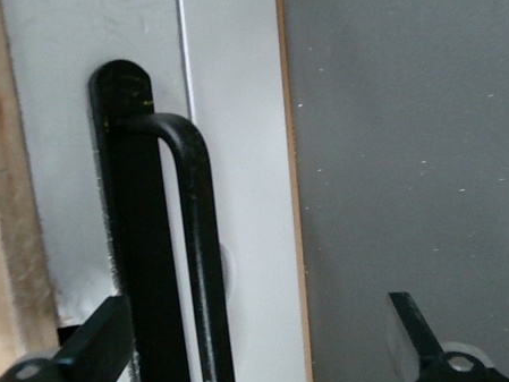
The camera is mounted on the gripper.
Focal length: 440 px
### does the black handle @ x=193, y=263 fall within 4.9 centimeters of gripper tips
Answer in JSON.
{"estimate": true}

